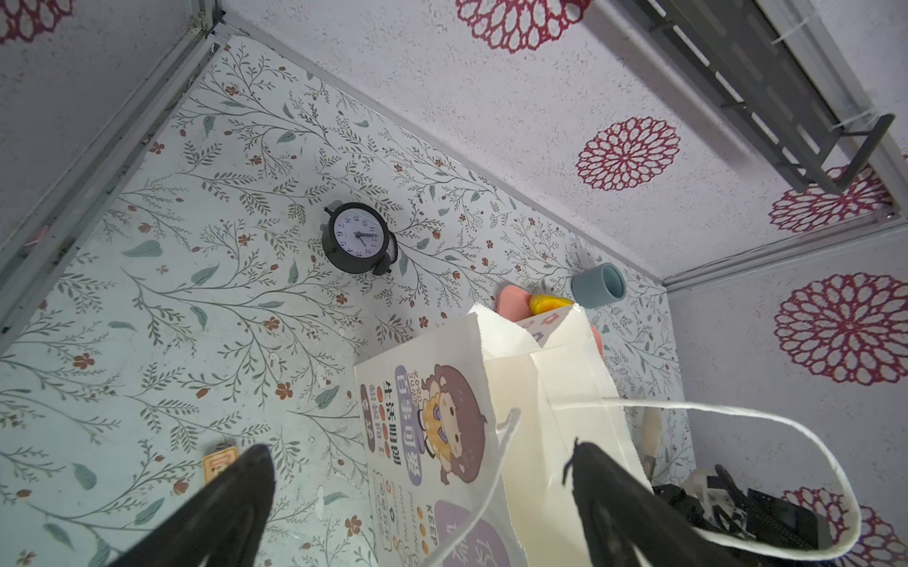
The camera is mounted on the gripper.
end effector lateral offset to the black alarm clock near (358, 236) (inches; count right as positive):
-4
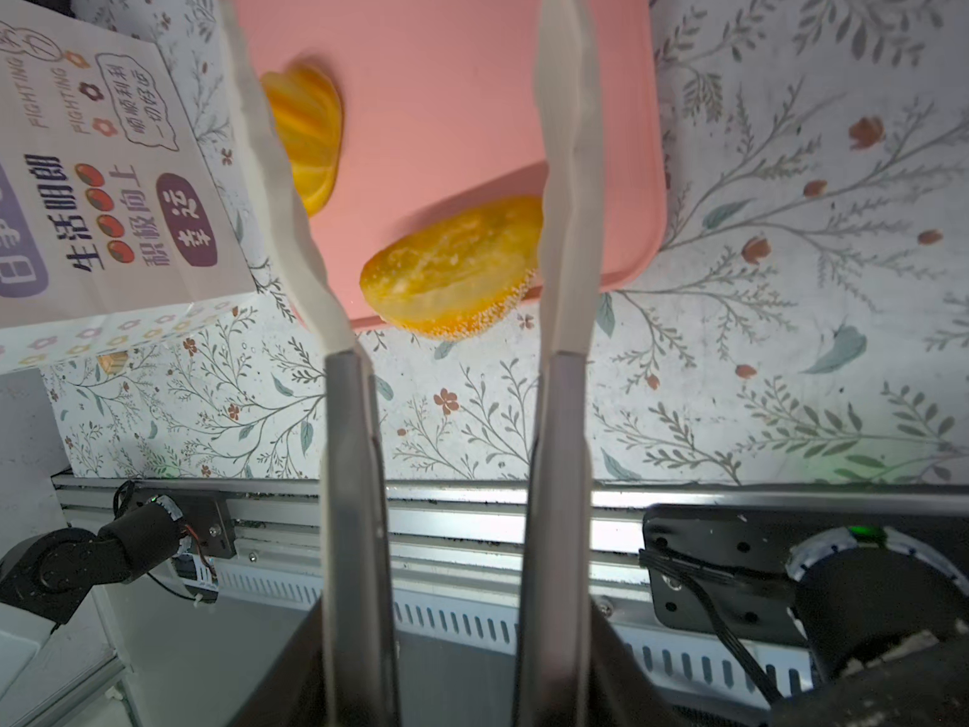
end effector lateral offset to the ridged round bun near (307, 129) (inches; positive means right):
-4
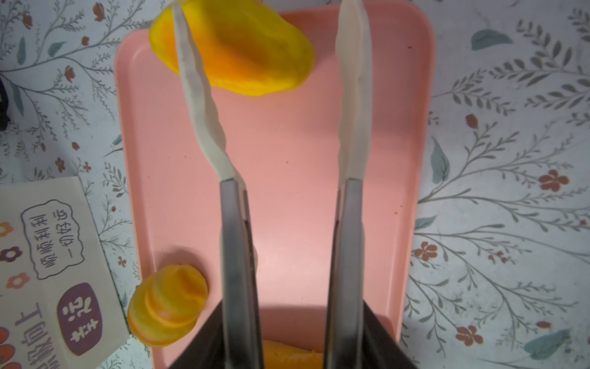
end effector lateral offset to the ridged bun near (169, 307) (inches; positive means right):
-5
